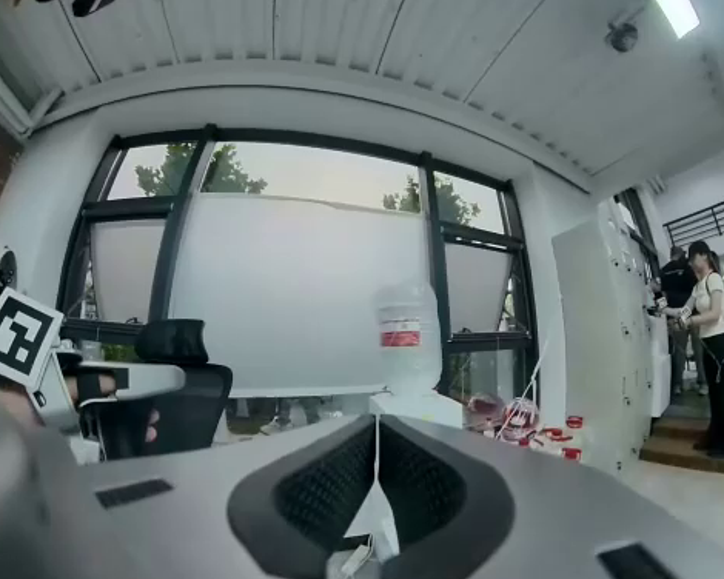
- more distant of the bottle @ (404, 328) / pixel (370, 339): Pixel (370, 339).
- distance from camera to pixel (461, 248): 1.7 m.
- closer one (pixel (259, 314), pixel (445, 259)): Pixel (259, 314).
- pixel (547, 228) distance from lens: 1.5 m.
